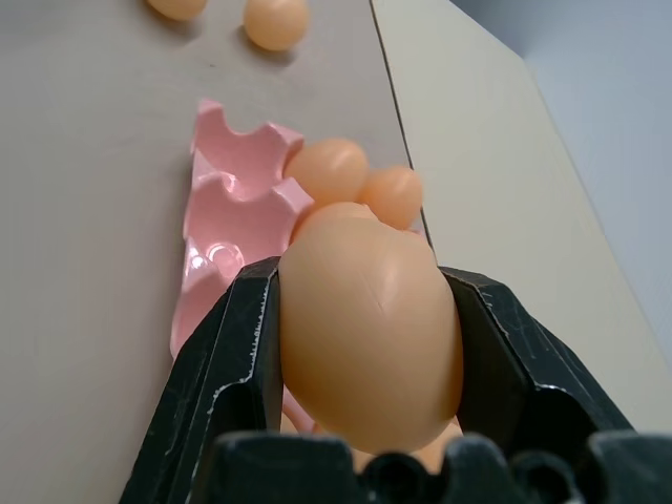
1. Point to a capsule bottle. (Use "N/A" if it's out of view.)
N/A
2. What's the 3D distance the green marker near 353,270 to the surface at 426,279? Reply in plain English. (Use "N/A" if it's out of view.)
N/A
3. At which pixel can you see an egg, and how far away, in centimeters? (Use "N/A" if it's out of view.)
370,320, 7.3 cm
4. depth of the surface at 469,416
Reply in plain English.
As far as I can tell, the surface at 469,416 is 7.6 cm from the camera.
